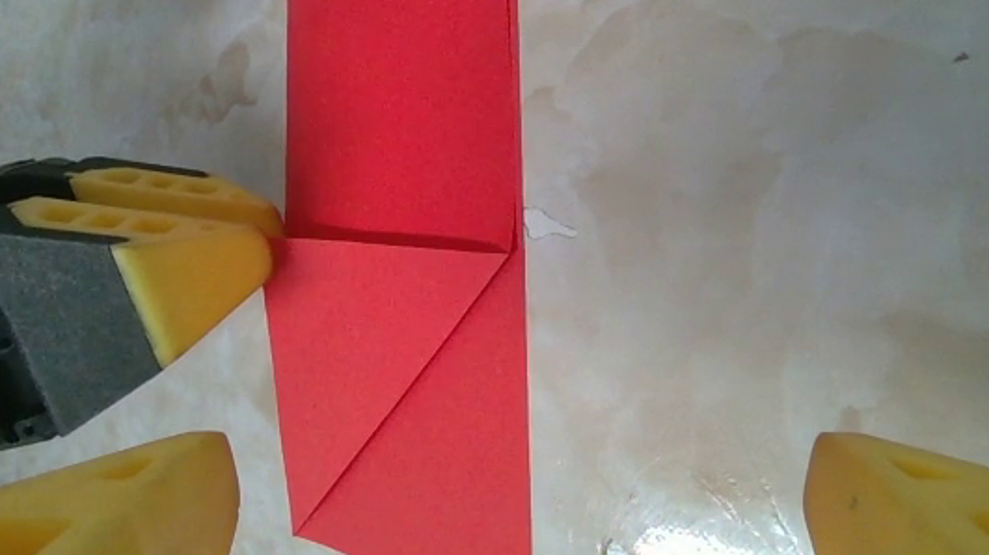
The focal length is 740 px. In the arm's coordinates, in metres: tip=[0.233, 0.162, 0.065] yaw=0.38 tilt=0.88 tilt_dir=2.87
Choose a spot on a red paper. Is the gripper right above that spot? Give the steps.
Red paper: at (395, 297)
Spot straight below the gripper: (735, 395)
Offset right in the image ≈ -0.097 m
Offset up in the image ≈ 0.012 m
Image right, in the arm's axes = (cos(yaw), sin(yaw)) = (cos(0.38), sin(0.38)) = (0.929, 0.371)
Image up, in the arm's axes = (-sin(yaw), cos(yaw)) = (-0.371, 0.929)
Move = offset right × image right + offset up × image up = -0.097 × (0.929, 0.371) + 0.012 × (-0.371, 0.929) = (-0.095, -0.025) m
New position = tip + move = (0.233, 0.162) + (-0.095, -0.025) = (0.138, 0.137) m
Length of the move = √((-0.095)² + (-0.025)²) = 0.098 m
Lined up (within 0.02 m)? 0.098 ≥ 0.02, so no
